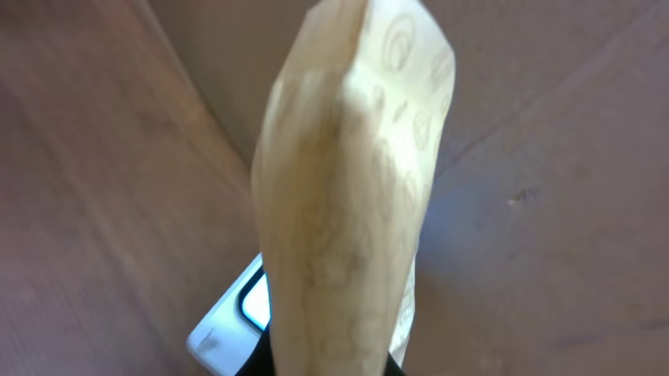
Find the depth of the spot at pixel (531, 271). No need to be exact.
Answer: Looking through the camera, the spot at pixel (531, 271) is about 9 in away.
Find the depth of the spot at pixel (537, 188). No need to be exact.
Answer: Looking through the camera, the spot at pixel (537, 188) is about 8 in away.
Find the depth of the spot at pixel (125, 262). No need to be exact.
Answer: Looking through the camera, the spot at pixel (125, 262) is about 11 in away.
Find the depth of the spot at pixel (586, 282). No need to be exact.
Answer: Looking through the camera, the spot at pixel (586, 282) is about 8 in away.
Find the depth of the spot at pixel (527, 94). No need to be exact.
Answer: Looking through the camera, the spot at pixel (527, 94) is about 8 in away.
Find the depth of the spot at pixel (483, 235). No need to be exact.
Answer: Looking through the camera, the spot at pixel (483, 235) is about 10 in away.
